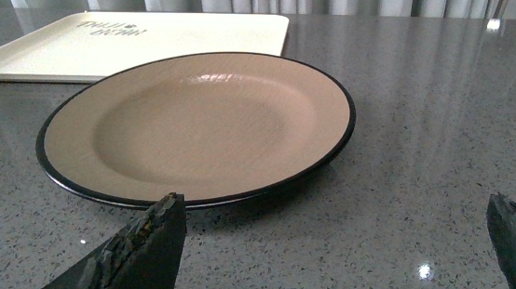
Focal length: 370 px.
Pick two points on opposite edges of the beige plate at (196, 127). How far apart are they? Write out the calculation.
Real span ≈ 21.2 cm
Edge pixels: (37, 157), (353, 105)
Apparent span = sqrt((353 - 37)^2 + (157 - 105)^2) = 320 px
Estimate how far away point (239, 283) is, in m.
0.203
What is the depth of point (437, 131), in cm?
34.6
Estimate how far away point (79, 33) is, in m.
0.585
